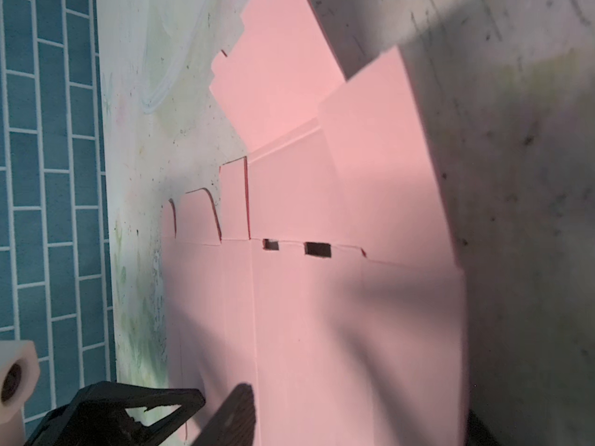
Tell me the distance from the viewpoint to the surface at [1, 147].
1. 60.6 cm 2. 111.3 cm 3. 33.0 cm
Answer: 1
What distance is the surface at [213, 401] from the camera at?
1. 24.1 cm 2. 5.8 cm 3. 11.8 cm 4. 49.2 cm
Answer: 1
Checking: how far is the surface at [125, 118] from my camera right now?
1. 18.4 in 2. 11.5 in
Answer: 1
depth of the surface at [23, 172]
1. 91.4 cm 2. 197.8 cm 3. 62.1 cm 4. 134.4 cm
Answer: 3
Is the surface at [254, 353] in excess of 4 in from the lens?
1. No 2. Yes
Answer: 2
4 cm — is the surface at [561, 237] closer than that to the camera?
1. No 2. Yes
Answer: 1
